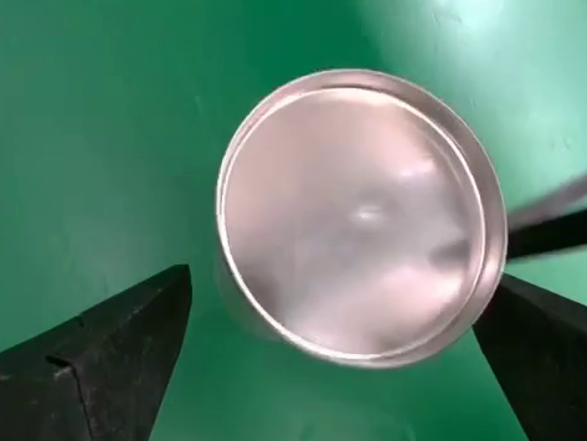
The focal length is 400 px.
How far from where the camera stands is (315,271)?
3.46 inches

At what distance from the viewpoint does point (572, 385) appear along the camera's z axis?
7.1 centimetres

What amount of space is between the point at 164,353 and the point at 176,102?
0.448 ft

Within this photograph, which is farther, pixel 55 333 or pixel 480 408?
pixel 480 408

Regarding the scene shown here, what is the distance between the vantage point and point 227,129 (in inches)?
7.65

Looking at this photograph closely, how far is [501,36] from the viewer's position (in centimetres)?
24.4

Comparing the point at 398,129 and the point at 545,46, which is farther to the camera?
the point at 545,46

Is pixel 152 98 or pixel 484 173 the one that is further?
pixel 152 98

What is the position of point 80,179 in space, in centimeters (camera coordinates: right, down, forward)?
(-9.3, -1.8, 17.6)

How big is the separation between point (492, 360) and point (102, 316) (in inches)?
3.39

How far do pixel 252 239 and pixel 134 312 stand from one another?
27 millimetres

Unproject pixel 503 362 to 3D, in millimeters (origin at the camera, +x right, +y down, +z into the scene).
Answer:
(47, 32, 90)

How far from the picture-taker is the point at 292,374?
6.74 inches

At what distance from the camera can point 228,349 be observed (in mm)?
170

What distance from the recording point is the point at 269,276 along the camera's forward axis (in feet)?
0.282

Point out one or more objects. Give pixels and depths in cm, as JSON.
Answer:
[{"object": "can", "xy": [360, 270], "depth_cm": 8.9}]

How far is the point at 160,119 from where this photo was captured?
0.189m

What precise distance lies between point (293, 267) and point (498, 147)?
0.603 feet
